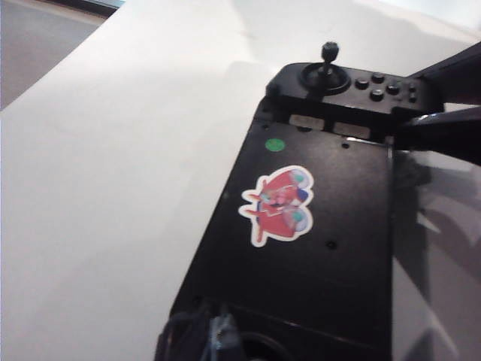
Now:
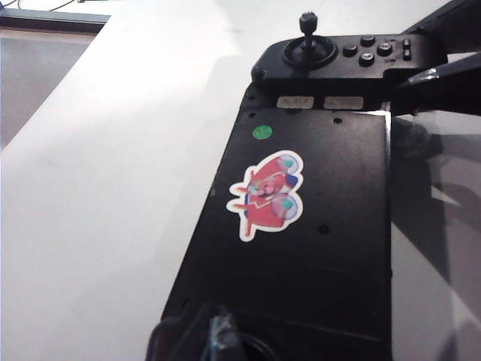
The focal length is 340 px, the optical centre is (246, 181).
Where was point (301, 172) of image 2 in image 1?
[311, 188]
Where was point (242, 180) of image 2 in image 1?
[254, 188]
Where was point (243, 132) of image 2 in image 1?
[255, 142]
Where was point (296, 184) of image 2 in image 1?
[306, 199]
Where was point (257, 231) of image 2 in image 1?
[268, 238]
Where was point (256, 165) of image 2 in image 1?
[268, 175]
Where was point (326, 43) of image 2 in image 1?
[340, 72]
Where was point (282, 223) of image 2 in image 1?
[292, 234]
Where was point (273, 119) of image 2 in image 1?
[286, 134]
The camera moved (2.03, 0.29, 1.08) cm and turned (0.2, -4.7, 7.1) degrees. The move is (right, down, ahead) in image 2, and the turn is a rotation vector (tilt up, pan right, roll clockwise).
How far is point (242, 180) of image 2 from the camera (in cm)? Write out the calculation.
Same point in image 1: (254, 188)
Lens distortion: small
Corrected for the turn = (254, 188) rotated by (-0.2, 4.7, -7.1) degrees = (283, 186)
Shift in x = 283 - 242 = 41 px
Pixels from centre = 283 - 246 = 37 px
Depth = (focal length * move right - pixels from centre * move ahead) / shift = (340 * 2.03 - 37 * 1.08) / 41 = (690.2 - 39.96) / 41 = 650.24 / 41 = 15.9 cm
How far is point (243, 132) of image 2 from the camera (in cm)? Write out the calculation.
Same point in image 1: (255, 142)
Lens distortion: small
Corrected for the turn = (255, 142) rotated by (-0.2, 4.7, -7.1) degrees = (278, 140)
Shift in x = 278 - 243 = 35 px
Pixels from centre = 278 - 246 = 32 px
Depth = (focal length * move right - pixels from centre * move ahead) / shift = (340 * 2.03 - 32 * 1.08) / 35 = (690.2 - 34.56) / 35 = 655.64 / 35 = 18.7 cm
